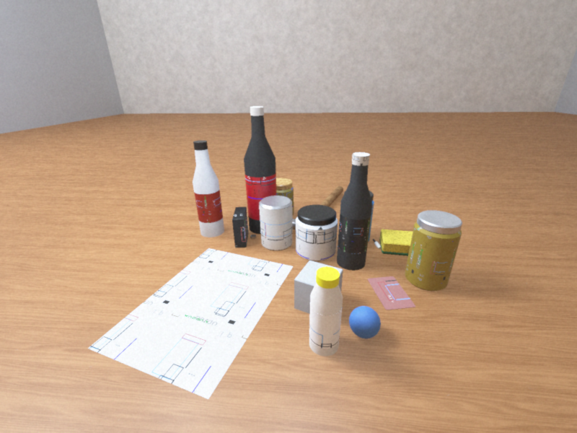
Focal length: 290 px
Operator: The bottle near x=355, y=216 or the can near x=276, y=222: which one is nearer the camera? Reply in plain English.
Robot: The nearer to the camera, of the bottle near x=355, y=216 and the can near x=276, y=222, is the bottle.
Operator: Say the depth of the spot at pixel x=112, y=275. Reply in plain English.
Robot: By my estimate, the spot at pixel x=112, y=275 is 58 cm from the camera.
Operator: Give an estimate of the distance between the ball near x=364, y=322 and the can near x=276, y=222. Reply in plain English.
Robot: A string stretched from the ball near x=364, y=322 to the can near x=276, y=222 would measure 29 cm.
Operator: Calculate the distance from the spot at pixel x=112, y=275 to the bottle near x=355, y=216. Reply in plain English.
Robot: Straight-line distance, the spot at pixel x=112, y=275 to the bottle near x=355, y=216: 50 cm.
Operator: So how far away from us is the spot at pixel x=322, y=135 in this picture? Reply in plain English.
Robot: The depth of the spot at pixel x=322, y=135 is 208 cm.
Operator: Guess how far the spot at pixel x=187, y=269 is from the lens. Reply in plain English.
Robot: In this image, the depth of the spot at pixel x=187, y=269 is roughly 60 cm.
